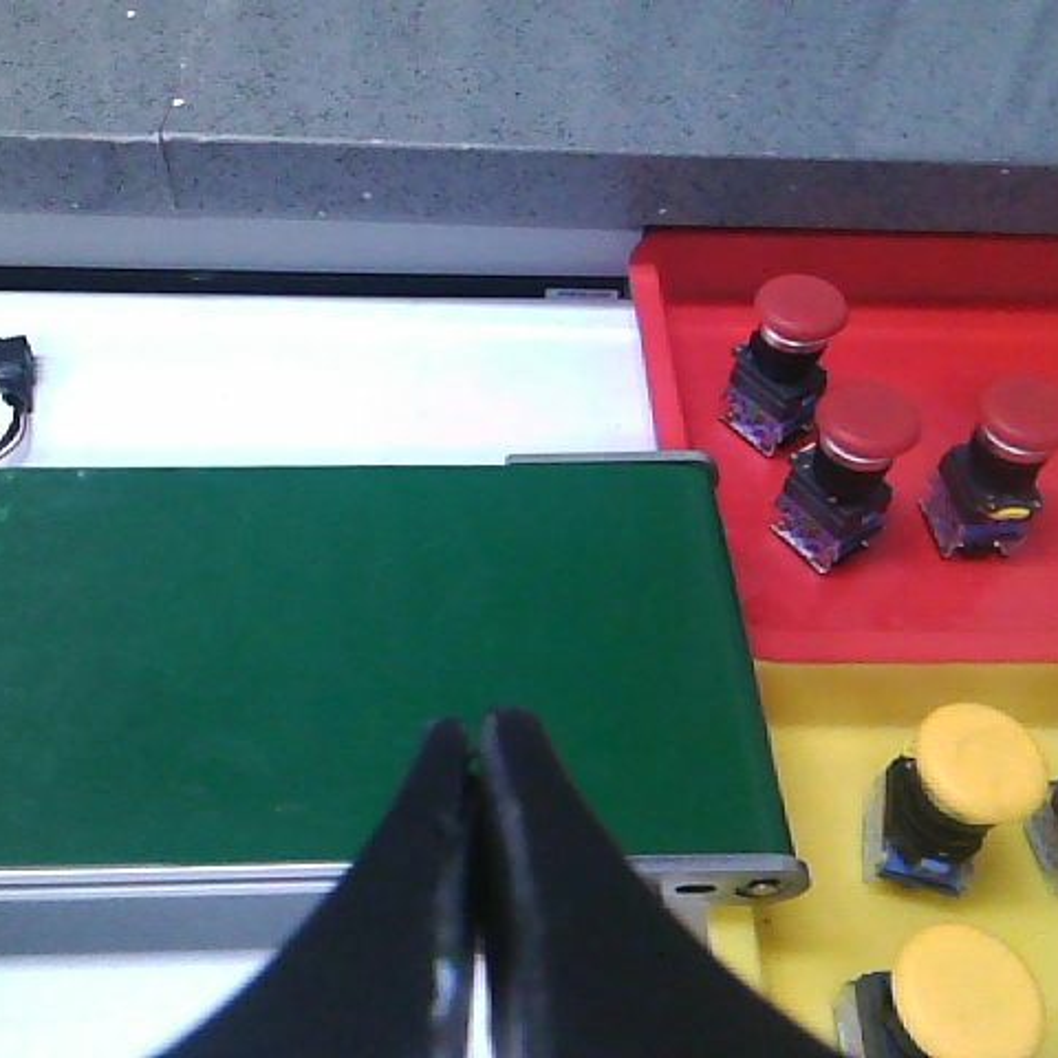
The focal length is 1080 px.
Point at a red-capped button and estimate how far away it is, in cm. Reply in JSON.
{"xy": [801, 307], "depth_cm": 44.5}
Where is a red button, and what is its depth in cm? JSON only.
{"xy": [1026, 413], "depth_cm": 40.7}
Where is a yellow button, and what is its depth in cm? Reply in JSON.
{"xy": [968, 997], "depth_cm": 27.8}
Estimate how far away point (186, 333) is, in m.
0.54
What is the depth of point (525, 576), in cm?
37.0
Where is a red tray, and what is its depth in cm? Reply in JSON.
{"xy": [953, 309], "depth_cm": 55.6}
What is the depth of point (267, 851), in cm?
30.8
